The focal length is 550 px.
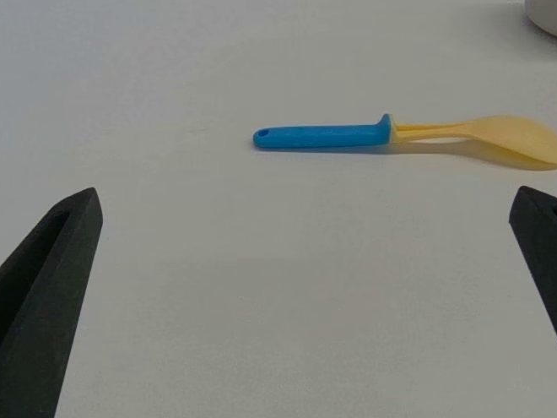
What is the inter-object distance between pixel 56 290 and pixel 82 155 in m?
0.24

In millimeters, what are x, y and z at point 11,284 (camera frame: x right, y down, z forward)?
(-44, 12, 88)

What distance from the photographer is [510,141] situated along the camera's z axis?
0.31 metres

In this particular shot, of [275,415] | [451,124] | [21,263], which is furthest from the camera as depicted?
[451,124]

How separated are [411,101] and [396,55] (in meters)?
0.07

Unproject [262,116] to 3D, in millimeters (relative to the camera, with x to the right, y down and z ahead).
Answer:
(-10, -58, 347)

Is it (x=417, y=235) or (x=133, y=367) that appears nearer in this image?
(x=133, y=367)

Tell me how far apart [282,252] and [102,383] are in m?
0.10

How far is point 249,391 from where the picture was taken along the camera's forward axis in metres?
0.20

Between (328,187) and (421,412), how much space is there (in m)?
0.13

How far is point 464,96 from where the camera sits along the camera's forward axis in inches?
14.20

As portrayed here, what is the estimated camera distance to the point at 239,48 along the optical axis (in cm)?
42.4

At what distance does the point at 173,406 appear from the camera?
193 millimetres

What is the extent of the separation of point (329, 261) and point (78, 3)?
40.0 cm

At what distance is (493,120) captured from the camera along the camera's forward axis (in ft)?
1.04

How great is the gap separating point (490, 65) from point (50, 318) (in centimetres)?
38.0

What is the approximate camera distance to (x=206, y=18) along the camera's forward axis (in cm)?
47.5

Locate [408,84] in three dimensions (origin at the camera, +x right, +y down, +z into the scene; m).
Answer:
(0.088, -0.084, 0.374)

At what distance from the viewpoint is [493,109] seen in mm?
349

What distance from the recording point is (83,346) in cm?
21.3

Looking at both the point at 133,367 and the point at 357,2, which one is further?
the point at 357,2

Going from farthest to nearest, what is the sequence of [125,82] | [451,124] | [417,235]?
[125,82] → [451,124] → [417,235]

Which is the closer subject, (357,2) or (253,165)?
(253,165)
